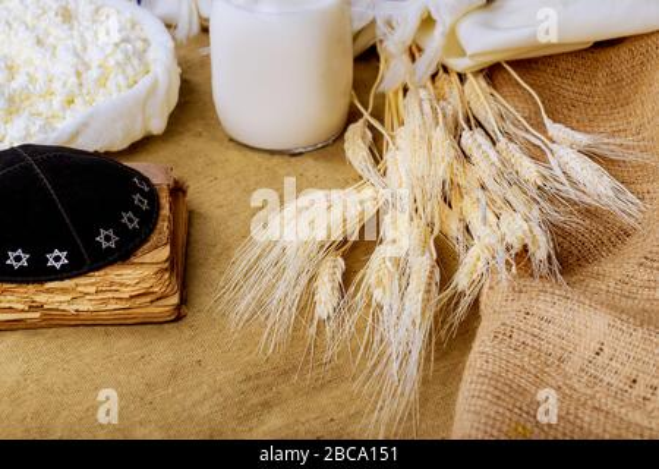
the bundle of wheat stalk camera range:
818 mm
